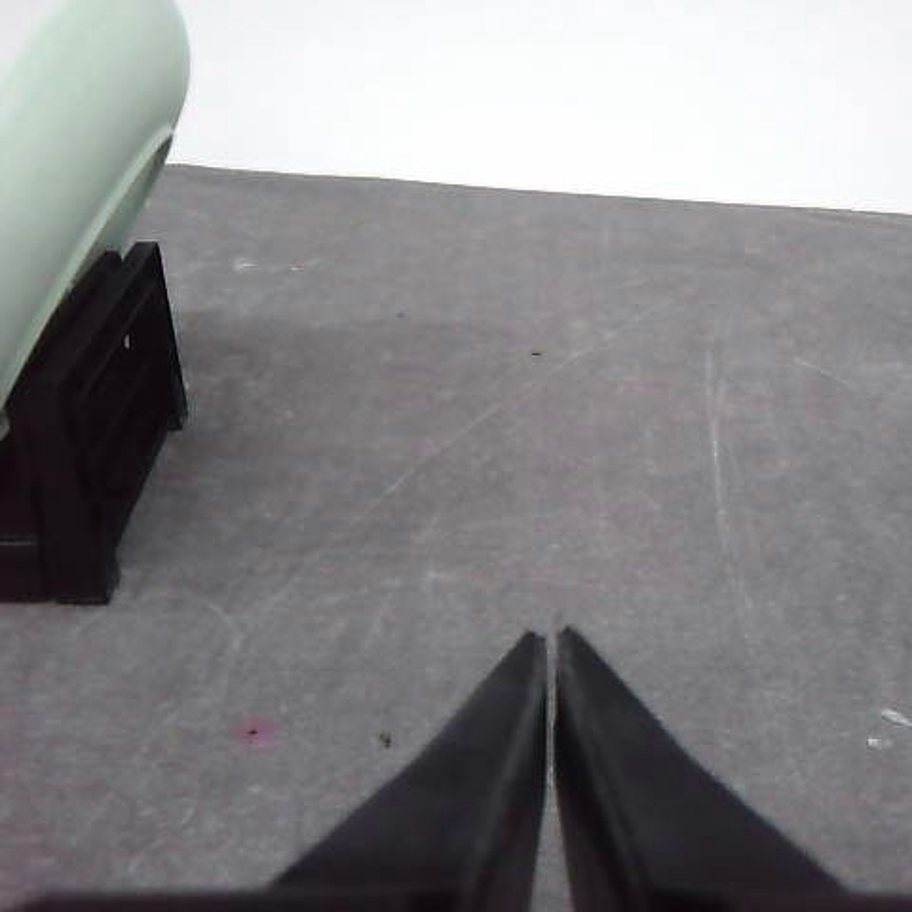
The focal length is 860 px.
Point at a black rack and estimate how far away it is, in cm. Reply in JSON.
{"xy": [31, 527], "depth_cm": 26.6}
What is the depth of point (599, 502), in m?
0.346
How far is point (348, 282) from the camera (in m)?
0.508
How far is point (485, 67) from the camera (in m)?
0.638
